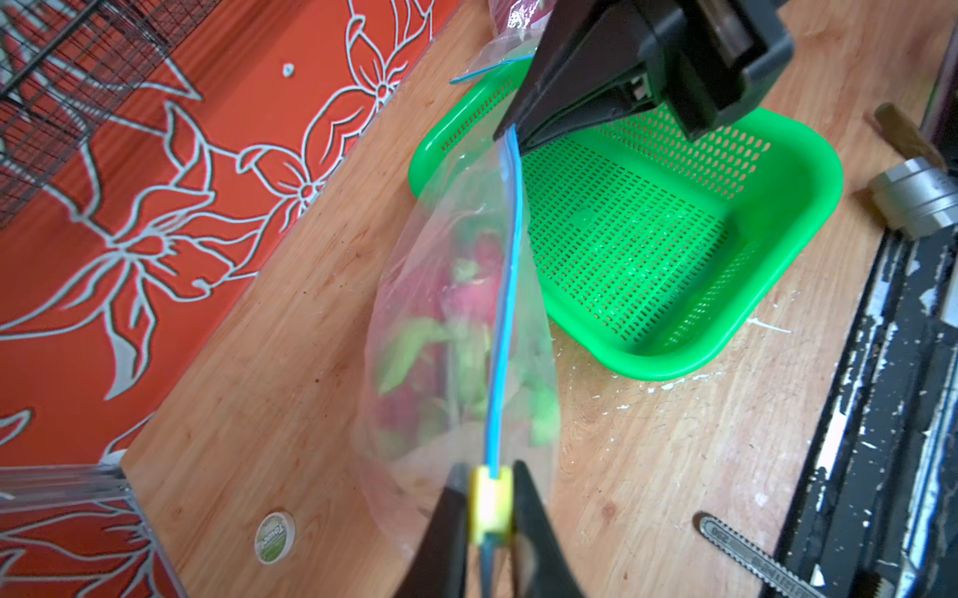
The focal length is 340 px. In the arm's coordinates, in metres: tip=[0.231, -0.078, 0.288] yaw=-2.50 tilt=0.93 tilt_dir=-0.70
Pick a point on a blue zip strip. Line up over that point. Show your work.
Blue zip strip: at (510, 148)
Going straight down, the gripper lands at: (485, 478)
Offset right in the picture ~ 0.011 m
Offset up in the picture ~ 0.118 m
Picture right, in the arm's axes = (cos(yaw), sin(yaw)) = (cos(-2.50), sin(-2.50)) = (-0.801, -0.598)
Picture up, in the arm's axes = (-sin(yaw), cos(yaw)) = (0.598, -0.801)
Move = offset right * picture right + offset up * picture up = 0.011 * (-0.801, -0.598) + 0.118 * (0.598, -0.801) = (0.062, -0.101) m
Goal = tip + move = (0.231, -0.078) + (0.062, -0.101) = (0.293, -0.179) m
Distance to move = sqrt(0.062**2 + (-0.101)**2) = 0.119 m
Lined up already (within 0.02 m)? 0.119 >= 0.02, so no
